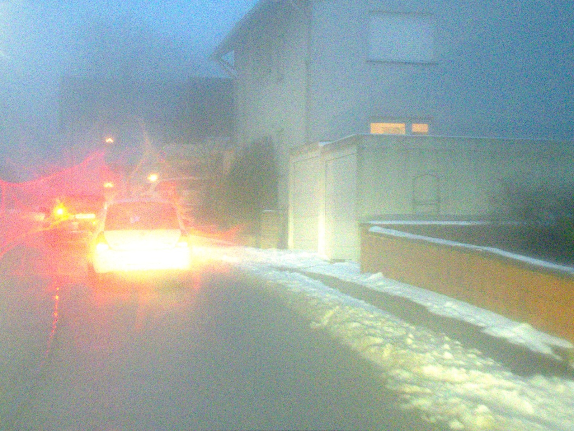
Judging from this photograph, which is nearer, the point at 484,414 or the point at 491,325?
the point at 484,414

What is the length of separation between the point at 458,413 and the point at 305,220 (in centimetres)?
2021

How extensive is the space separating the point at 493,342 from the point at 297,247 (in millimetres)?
16594

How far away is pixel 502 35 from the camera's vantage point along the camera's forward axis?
3240cm

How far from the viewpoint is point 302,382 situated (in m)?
9.90

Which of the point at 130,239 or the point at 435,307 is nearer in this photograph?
the point at 435,307

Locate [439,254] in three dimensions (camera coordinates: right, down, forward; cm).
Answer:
(205, 52, 1654)

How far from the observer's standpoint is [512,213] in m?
23.8

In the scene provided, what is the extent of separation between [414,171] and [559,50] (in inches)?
432

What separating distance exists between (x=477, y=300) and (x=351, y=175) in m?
10.4

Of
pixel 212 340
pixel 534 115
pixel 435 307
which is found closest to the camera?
pixel 212 340

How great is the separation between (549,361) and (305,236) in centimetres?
1774

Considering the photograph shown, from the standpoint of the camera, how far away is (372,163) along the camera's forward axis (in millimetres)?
23251

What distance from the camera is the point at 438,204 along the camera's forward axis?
2347 cm

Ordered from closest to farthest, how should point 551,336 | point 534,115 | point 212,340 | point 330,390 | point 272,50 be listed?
1. point 330,390
2. point 551,336
3. point 212,340
4. point 534,115
5. point 272,50

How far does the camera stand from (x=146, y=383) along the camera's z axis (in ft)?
32.5

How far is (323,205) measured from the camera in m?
26.8

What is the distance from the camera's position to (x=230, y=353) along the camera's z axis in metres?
11.6

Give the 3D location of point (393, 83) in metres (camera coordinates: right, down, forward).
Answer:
(2.75, -3.38, 31.79)

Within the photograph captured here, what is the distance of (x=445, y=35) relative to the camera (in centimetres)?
3210

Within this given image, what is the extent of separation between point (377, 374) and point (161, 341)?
11.7 feet

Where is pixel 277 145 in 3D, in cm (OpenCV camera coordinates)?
(-25, -180, 3193)

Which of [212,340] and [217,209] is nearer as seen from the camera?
[212,340]
